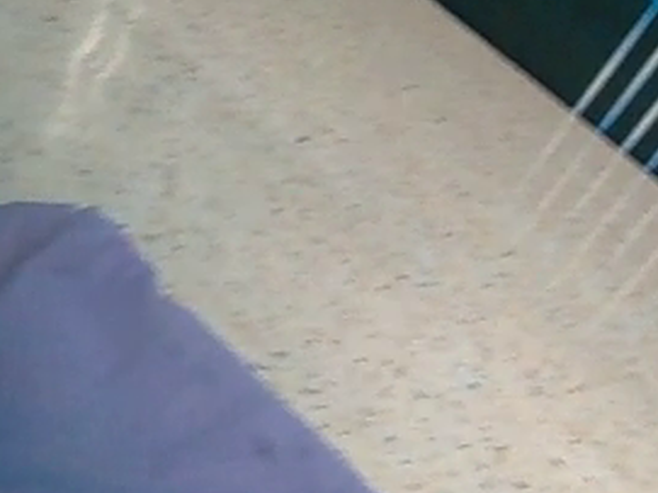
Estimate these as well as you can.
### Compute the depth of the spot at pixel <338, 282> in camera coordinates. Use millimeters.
316 mm

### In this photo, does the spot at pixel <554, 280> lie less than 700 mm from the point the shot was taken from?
yes

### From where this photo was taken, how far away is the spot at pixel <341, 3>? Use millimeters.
514 mm

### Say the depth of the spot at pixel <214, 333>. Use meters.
0.267 m

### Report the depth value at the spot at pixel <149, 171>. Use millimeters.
314 mm

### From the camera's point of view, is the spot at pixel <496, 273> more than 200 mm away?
yes

